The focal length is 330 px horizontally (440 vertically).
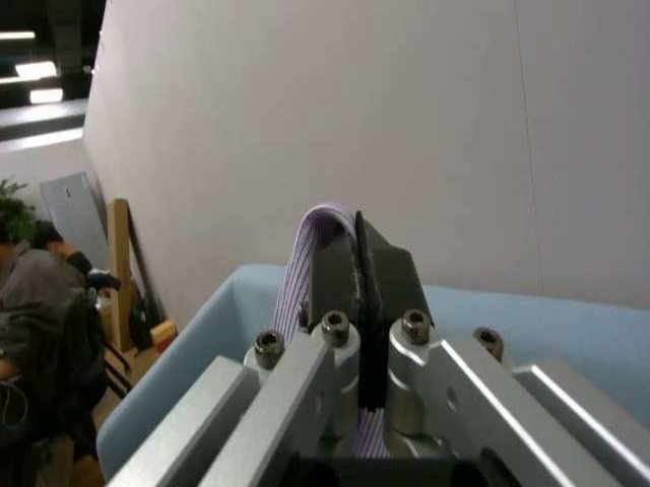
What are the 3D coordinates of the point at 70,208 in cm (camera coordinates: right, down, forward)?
(-288.8, -31.8, 374.8)

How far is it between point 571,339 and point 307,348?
59.2cm

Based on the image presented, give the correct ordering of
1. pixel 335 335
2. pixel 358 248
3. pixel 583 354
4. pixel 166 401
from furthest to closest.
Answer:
pixel 166 401
pixel 583 354
pixel 358 248
pixel 335 335

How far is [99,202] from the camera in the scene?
12.822ft

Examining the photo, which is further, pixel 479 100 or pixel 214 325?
pixel 214 325

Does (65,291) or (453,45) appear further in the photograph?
(65,291)

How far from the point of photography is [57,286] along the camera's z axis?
1386mm

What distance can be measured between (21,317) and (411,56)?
1.547m

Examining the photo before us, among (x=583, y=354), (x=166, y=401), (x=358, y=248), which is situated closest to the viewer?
(x=358, y=248)

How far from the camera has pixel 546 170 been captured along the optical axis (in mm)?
553

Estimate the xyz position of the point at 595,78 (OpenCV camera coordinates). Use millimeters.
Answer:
(399, -183, 477)

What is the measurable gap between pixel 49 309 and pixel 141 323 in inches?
75.23

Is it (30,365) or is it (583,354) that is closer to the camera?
(583,354)

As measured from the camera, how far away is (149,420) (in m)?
1.220

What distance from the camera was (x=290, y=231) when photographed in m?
1.184

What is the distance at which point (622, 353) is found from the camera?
464 mm

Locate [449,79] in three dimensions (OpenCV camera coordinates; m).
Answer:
(0.247, -0.241, 0.637)

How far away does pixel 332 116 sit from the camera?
2.926 ft

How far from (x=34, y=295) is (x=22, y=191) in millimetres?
3306

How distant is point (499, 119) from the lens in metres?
0.588

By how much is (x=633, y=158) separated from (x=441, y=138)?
30.0cm

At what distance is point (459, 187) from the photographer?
0.678m

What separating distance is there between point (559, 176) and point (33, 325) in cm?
172.0
